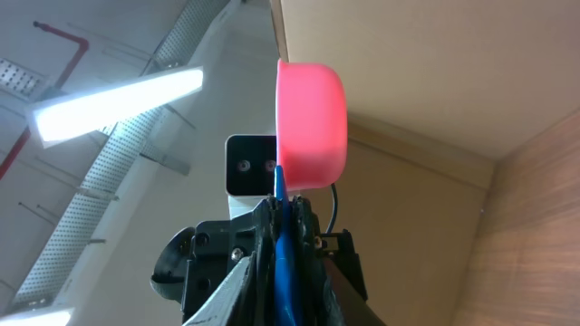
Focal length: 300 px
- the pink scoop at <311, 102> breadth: 3.5 cm.
